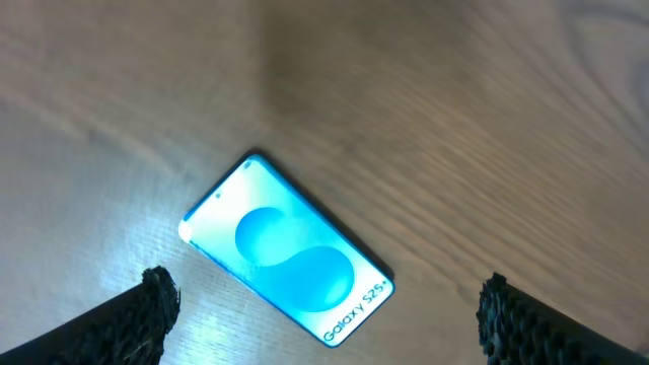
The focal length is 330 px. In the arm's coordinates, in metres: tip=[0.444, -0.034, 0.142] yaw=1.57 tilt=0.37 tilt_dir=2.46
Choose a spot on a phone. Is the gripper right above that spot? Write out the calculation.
Phone: at (258, 226)
Going straight down, the gripper lands at: (277, 196)
Gap right in the picture ≈ -0.014 m
Gap up in the picture ≈ -0.022 m
Picture right, in the arm's axes = (cos(yaw), sin(yaw)) = (cos(1.57), sin(1.57)) = (0.001, 1.000)
Picture up, in the arm's axes = (-sin(yaw), cos(yaw)) = (-1.000, 0.001)
Move = gap right * picture right + gap up * picture up = -0.014 * (0.001, 1.000) + (-0.022) * (-1.000, 0.001) = (0.022, -0.014) m
Target = tip + move = (0.444, -0.034) + (0.022, -0.014) = (0.466, -0.048) m
Length of the move = sqrt(0.022^2 + (-0.014)^2) = 0.026 m
Lined up (within 0.02 m)? 0.026 >= 0.02, so no
